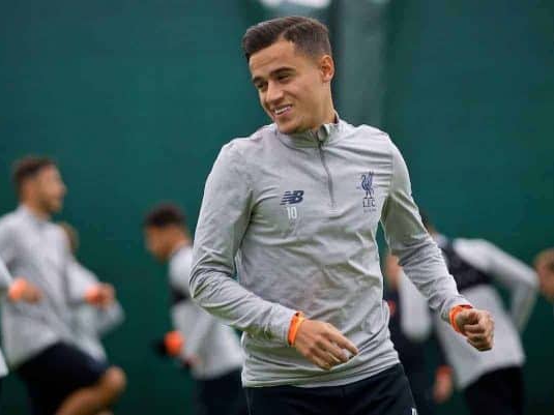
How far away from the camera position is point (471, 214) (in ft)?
64.9

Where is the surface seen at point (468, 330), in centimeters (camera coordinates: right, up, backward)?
(53, -34, -607)

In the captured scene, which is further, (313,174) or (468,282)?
(468,282)

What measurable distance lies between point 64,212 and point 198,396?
4914 mm

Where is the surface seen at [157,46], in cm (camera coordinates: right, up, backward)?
(-107, 145, -1964)

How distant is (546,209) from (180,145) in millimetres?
3359

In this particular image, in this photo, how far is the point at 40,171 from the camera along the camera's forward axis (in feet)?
45.7

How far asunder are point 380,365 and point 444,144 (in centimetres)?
1370

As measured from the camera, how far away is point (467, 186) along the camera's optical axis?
19.8m

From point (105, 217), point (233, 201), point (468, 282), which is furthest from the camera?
point (105, 217)

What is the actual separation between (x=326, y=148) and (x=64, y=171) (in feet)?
43.1

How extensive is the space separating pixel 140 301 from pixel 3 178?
64.7 inches

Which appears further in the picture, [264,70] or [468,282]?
[468,282]

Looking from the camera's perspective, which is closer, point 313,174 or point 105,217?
point 313,174

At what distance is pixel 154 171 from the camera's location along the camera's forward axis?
770 inches

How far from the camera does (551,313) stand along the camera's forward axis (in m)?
19.6

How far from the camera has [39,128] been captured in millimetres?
19295

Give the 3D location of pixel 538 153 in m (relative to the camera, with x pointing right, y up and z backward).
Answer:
(2.38, 0.49, -19.85)

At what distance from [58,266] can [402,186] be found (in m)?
7.44

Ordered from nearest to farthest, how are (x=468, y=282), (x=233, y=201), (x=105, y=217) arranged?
1. (x=233, y=201)
2. (x=468, y=282)
3. (x=105, y=217)

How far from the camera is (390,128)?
781 inches

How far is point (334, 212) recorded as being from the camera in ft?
20.2

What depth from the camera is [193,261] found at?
614cm
